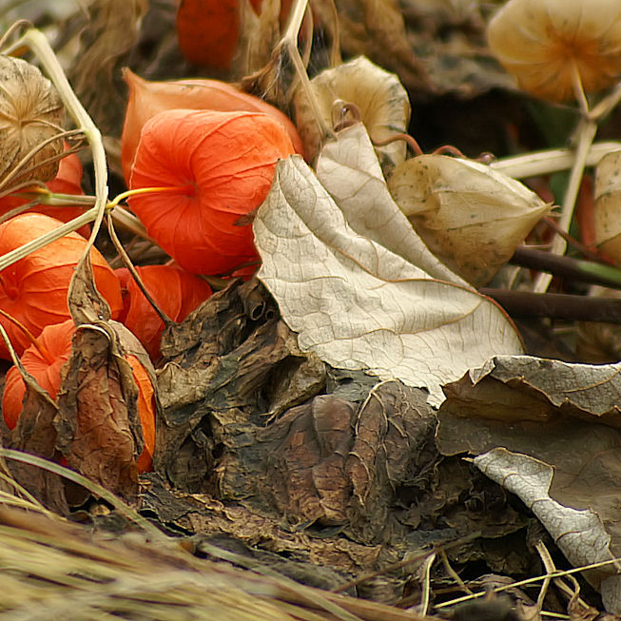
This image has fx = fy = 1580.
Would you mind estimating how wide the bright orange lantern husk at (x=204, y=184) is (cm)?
approx. 4.2 centimeters
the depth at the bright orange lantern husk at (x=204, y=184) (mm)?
approx. 410 millimeters
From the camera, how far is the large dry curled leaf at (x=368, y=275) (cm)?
approx. 41.1 centimeters
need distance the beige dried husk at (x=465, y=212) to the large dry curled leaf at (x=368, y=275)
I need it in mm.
approx. 35 millimeters
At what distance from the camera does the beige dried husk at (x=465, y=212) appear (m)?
approx. 0.426 meters
